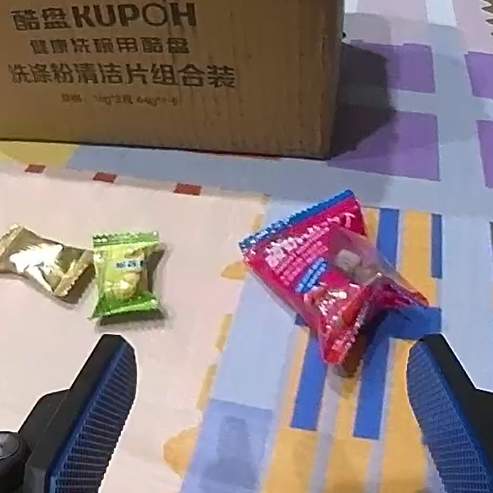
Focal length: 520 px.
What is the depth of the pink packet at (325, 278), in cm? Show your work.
Real size ≈ 4.2 cm
Edge pixels: (287, 305), (373, 246)
Size in pixels = √((373 − 287)² + (305 − 246)²) = 104 px
Depth = focal length × real size / size in pixels = 520 × 4.2 / 104 = 21.0 cm
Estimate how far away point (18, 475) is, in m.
0.069
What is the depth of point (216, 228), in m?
0.251
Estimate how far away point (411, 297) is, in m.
0.191
